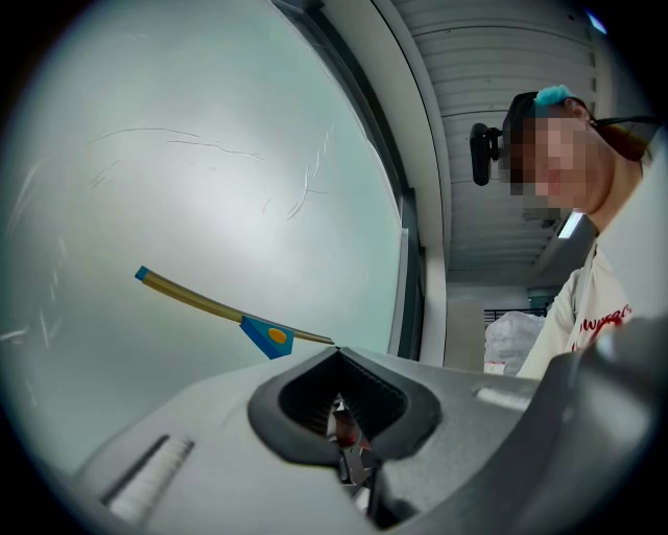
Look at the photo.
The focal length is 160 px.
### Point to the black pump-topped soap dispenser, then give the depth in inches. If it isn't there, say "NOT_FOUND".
NOT_FOUND

